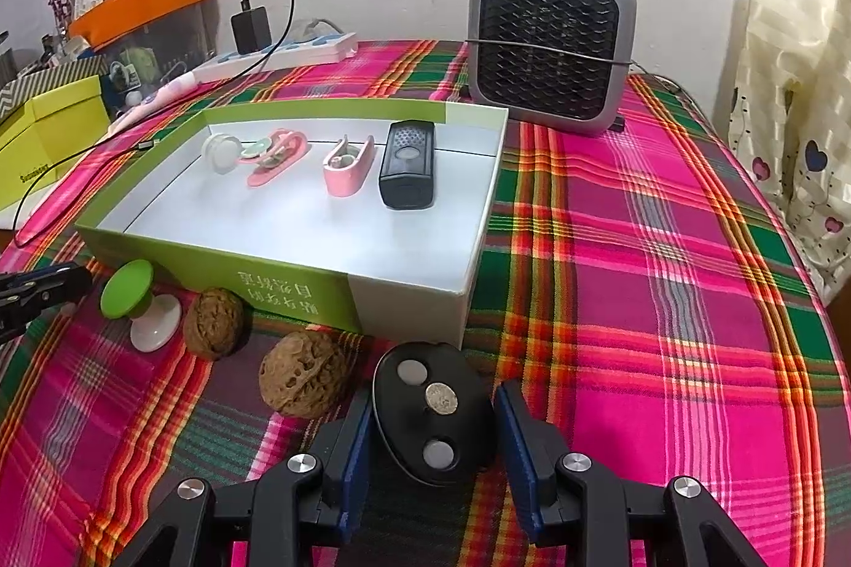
the spot where the black oval key fob at pixel (435, 417) is: what camera-relative move (left/right, up/down, forward/back) gets the black remote at pixel (407, 162) there? Right 0.014 m, then down 0.101 m, then back 0.081 m
left or right: which way does the grey mini heater go to reach the black remote? Left
With the grey mini heater as the destination, does the black oval key fob travel closer to the camera or farther from the camera? Farther
If the robot picked up the black remote and carried it over to the grey mini heater, would it move up or down in the image? Up
